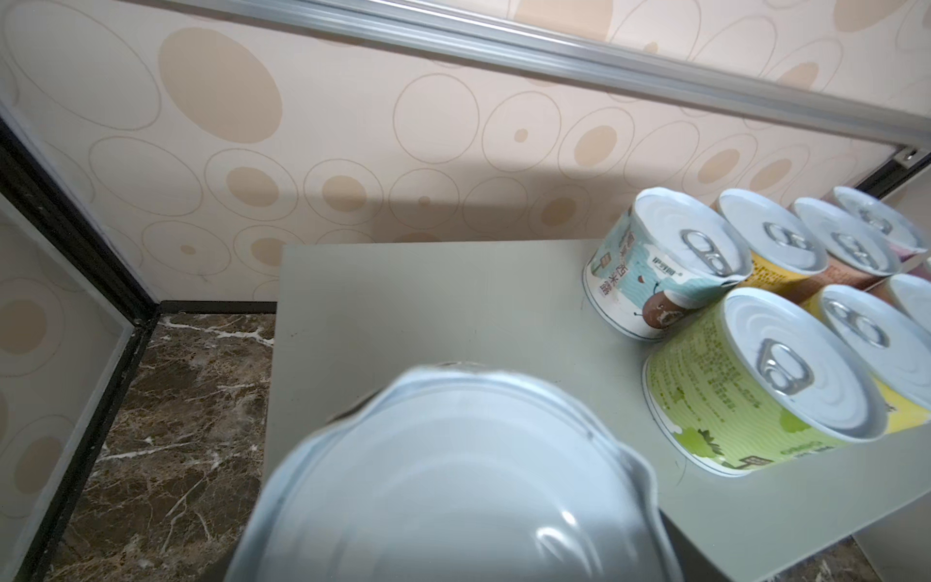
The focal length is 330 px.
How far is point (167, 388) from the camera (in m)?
0.453
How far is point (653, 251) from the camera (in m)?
0.184
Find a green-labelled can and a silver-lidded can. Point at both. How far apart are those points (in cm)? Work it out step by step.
Green-labelled can: at (761, 393), depth ~ 14.0 cm
Silver-lidded can: at (670, 257), depth ~ 17.8 cm
Gap in the image plane ~ 6.0 cm
Depth gap = 17.8 - 14.0 = 3.8 cm
Straight-line distance = sqrt(gap in the image plane**2 + depth gap**2) = sqrt(6.0**2 + 3.8**2) = 7.1 cm
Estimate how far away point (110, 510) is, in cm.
37.1
